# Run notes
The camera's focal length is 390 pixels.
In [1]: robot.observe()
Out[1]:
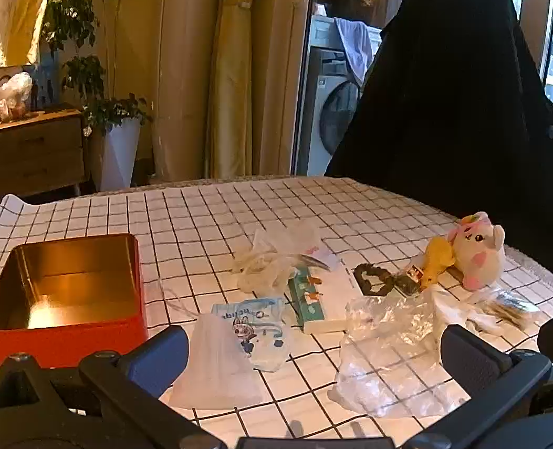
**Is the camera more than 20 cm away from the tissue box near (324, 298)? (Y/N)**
Y

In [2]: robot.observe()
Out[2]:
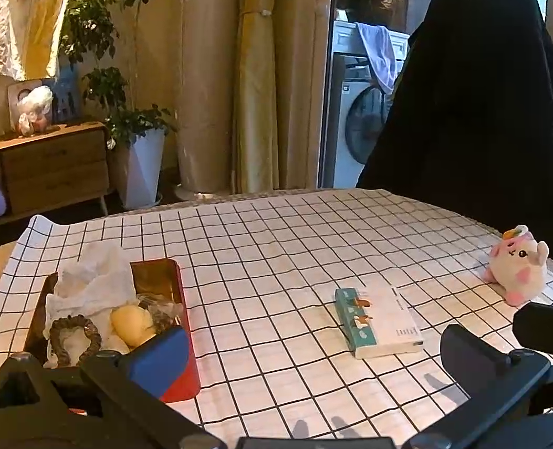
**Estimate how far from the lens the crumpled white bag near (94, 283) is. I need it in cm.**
Approx. 41.4 cm

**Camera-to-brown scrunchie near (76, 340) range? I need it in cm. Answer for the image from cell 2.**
Approx. 37.1 cm

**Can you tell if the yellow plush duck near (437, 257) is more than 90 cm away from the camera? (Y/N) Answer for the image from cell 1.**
N

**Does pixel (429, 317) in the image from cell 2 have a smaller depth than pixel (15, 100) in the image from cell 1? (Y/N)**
Y

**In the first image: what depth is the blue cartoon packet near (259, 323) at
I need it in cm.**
Approx. 44.8 cm

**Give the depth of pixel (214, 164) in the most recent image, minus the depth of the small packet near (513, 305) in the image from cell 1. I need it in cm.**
156.8 cm

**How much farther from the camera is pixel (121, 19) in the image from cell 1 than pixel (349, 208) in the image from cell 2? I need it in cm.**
90.9 cm

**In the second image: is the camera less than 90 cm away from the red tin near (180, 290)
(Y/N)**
Y

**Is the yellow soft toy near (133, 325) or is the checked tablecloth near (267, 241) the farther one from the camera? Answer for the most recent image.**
The checked tablecloth

